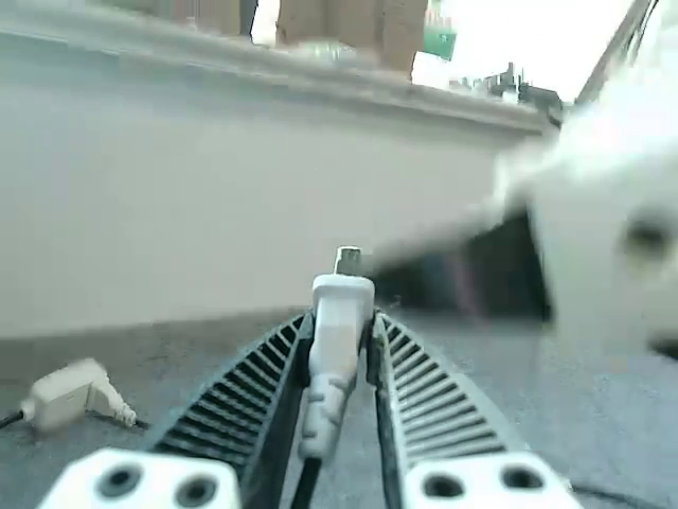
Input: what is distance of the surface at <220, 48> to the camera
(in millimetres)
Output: 382 millimetres.
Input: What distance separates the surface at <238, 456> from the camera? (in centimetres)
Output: 8.3 centimetres.
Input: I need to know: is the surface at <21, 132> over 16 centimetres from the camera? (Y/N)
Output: Y.
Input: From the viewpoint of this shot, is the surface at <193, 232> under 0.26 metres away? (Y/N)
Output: N.
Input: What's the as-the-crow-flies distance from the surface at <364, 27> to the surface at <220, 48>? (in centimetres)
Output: 15.2 centimetres.
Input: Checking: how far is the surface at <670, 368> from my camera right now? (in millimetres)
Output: 589 millimetres.
